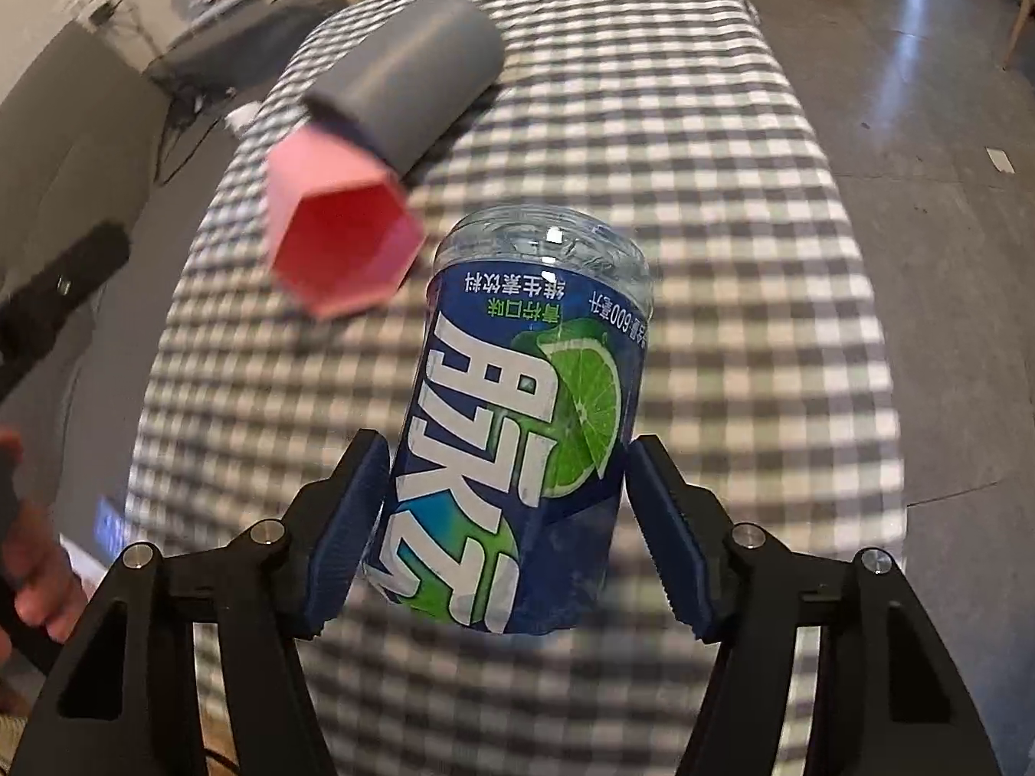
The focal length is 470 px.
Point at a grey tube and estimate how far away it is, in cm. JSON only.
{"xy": [408, 81], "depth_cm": 20.4}
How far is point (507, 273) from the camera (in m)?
0.106
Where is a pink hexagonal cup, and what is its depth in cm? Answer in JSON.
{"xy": [345, 240], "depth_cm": 19.1}
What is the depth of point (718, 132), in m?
0.203
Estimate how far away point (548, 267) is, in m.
0.106
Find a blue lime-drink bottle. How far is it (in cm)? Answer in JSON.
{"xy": [506, 479], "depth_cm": 9.4}
